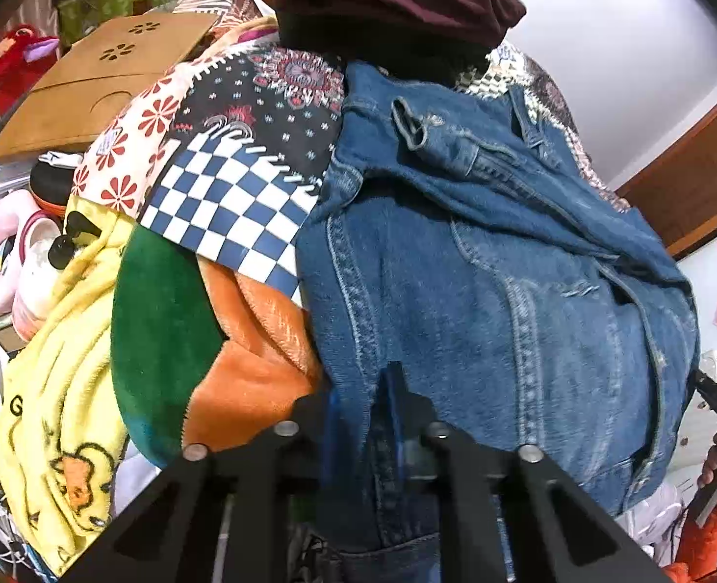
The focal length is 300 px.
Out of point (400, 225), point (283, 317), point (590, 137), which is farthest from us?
point (590, 137)

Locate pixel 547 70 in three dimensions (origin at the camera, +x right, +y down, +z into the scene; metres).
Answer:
(1.007, -1.203, 1.051)

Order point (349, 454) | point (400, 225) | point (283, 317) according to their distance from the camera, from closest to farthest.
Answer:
point (349, 454) < point (283, 317) < point (400, 225)

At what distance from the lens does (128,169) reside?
0.575ft

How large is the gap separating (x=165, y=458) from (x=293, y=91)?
26.6cm

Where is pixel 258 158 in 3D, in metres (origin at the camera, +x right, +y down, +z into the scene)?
(-0.061, -0.081, 0.164)

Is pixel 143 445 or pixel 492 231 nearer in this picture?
pixel 143 445

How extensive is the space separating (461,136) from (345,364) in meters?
0.18

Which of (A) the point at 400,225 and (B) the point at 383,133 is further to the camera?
(B) the point at 383,133

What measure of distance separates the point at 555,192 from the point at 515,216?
2.62 inches

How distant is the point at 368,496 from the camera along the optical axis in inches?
4.09

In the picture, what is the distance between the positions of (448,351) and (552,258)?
12.7 cm

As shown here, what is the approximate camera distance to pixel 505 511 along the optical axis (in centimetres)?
5.6

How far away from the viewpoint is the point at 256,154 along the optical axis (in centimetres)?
16.4

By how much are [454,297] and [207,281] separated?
123 mm

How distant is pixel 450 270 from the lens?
0.15 metres

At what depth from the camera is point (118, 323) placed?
0.405 feet

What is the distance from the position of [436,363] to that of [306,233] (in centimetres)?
9.2

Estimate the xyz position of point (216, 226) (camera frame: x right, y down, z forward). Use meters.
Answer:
(-0.075, -0.035, 0.145)

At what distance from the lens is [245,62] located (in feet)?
0.62

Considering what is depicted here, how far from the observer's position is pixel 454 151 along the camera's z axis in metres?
0.18

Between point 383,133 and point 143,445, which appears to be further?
point 383,133

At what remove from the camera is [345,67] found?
0.26 m
